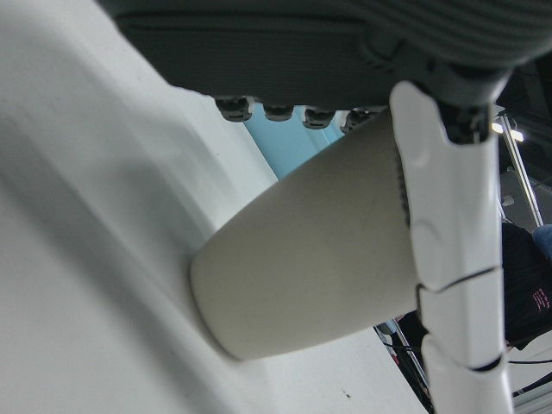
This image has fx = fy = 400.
The camera is separated from the spot at pixel 19,316 by 8.7 cm.
Ranking the spot at pixel 187,371 and the spot at pixel 208,30 by depth, the farther comes out as the spot at pixel 187,371.
The camera is separated from the spot at pixel 198,311 by 16.0 cm.
The segment joining the spot at pixel 19,316 and the spot at pixel 110,238 has a length of 4.7 cm.
In terms of distance to the camera, between the spot at pixel 110,238 and the spot at pixel 421,272 the larger belongs to the spot at pixel 110,238.
